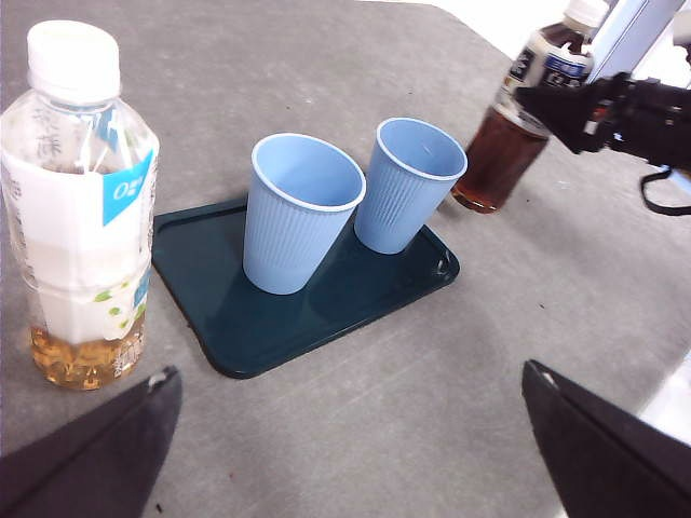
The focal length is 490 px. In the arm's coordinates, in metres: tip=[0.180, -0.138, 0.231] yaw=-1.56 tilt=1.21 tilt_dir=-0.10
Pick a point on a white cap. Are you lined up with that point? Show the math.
White cap: pixel (72, 54)
Going straight down, the gripper lands: below the picture
Gap right in the picture ≈ -0.108 m
Gap up in the picture ≈ 0.107 m
Picture right, in the arm's axes = (cos(yaw), sin(yaw)) = (cos(-1.56), sin(-1.56)) = (0.011, -1.000)
Picture up, in the arm's axes = (-sin(yaw), cos(yaw)) = (1.000, 0.011)
Move = gap right * picture right + gap up * picture up = -0.108 * (0.011, -1.000) + 0.107 * (1.000, 0.011) = (0.106, 0.109) m
New position = tip + move = (0.180, -0.138) + (0.106, 0.109) = (0.286, -0.029) m
Length of the move = sqrt(0.106^2 + 0.109^2) = 0.152 m
Lined up (within 0.02 m)? 0.152 >= 0.02, so no
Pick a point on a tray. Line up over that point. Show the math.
Tray: pixel (251, 329)
Going straight down, the gripper lands: below the picture
Gap right in the picture ≈ -0.025 m
Gap up in the picture ≈ 0.165 m
Picture right, in the arm's axes = (cos(yaw), sin(yaw)) = (cos(-1.56), sin(-1.56)) = (0.011, -1.000)
Picture up, in the arm's axes = (-sin(yaw), cos(yaw)) = (1.000, 0.011)
Move = gap right * picture right + gap up * picture up = -0.025 * (0.011, -1.000) + 0.165 * (1.000, 0.011) = (0.165, 0.027) m
New position = tip + move = (0.180, -0.138) + (0.165, 0.027) = (0.345, -0.111) m
Length of the move = sqrt(0.165^2 + 0.027^2) = 0.167 m
Lined up to begin with (within 0.02 m)? 0.167 >= 0.02, so no
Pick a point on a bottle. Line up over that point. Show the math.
Bottle: pixel (80, 153)
Going straight down, the gripper lands: below the picture
Gap right in the picture ≈ -0.105 m
Gap up in the picture ≈ 0.100 m
Picture right, in the arm's axes = (cos(yaw), sin(yaw)) = (cos(-1.56), sin(-1.56)) = (0.011, -1.000)
Picture up, in the arm's axes = (-sin(yaw), cos(yaw)) = (1.000, 0.011)
Move = gap right * picture right + gap up * picture up = -0.105 * (0.011, -1.000) + 0.100 * (1.000, 0.011) = (0.099, 0.106) m
New position = tip + move = (0.180, -0.138) + (0.099, 0.106) = (0.279, -0.032) m
Length of the move = sqrt(0.099^2 + 0.106^2) = 0.145 m
Lined up to begin with (within 0.02 m)? 0.145 >= 0.02, so no
